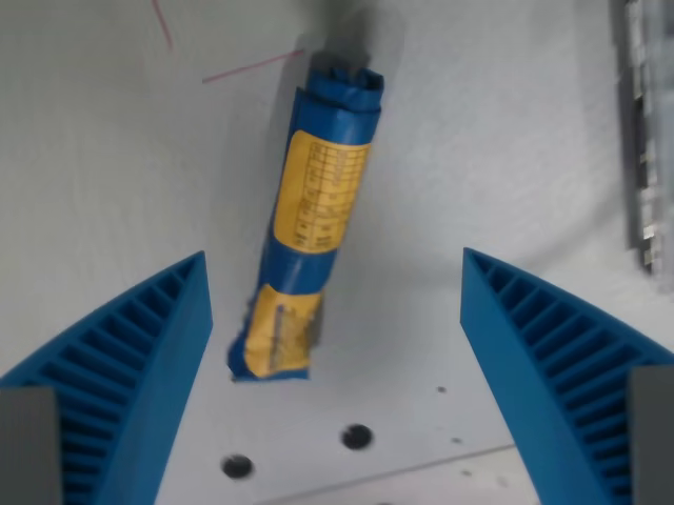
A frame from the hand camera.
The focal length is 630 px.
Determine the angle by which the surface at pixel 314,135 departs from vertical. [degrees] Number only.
56
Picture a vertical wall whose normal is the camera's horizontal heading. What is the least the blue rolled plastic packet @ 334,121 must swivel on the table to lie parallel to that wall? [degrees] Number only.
77
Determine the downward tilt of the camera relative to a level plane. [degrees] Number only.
64
